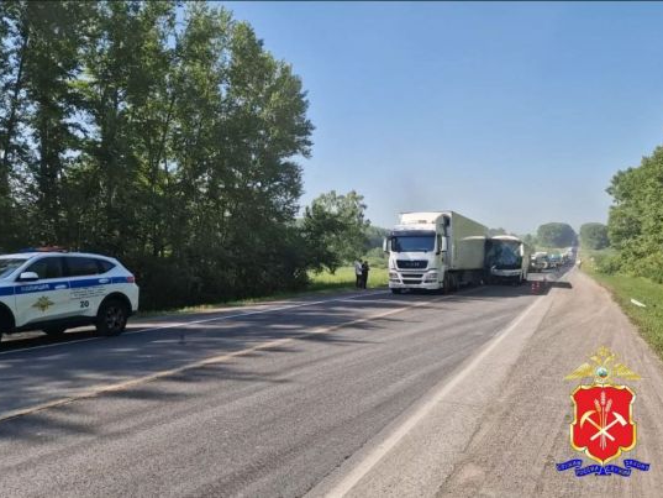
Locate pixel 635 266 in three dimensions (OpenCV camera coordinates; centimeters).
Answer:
(3503, 200, 6751)

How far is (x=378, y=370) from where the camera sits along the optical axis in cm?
882

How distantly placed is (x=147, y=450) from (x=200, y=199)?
2870 cm

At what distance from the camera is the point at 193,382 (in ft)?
24.7

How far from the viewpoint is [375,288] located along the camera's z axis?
3349 cm

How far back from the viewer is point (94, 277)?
11.8 meters

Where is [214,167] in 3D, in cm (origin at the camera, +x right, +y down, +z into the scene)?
(-685, -475, 3234)

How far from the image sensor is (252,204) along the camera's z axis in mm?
35432

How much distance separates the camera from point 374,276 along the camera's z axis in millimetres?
61374

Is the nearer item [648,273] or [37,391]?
[37,391]

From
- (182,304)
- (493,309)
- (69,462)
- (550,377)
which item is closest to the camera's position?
(69,462)

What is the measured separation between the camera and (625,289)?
3378cm

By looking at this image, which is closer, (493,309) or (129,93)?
(493,309)

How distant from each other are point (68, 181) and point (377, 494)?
22987 millimetres

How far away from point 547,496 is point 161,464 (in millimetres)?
3016

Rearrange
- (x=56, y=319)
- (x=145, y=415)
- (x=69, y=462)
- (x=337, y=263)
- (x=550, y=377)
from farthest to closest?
1. (x=337, y=263)
2. (x=56, y=319)
3. (x=550, y=377)
4. (x=145, y=415)
5. (x=69, y=462)

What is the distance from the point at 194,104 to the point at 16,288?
22.9 meters

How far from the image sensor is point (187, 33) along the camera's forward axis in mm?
30818

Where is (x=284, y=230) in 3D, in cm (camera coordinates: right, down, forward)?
(-326, -128, 3853)

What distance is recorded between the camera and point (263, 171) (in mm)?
37436

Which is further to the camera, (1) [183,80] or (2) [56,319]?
(1) [183,80]

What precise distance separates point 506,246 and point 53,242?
90.3 ft

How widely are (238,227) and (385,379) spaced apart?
27.0 metres
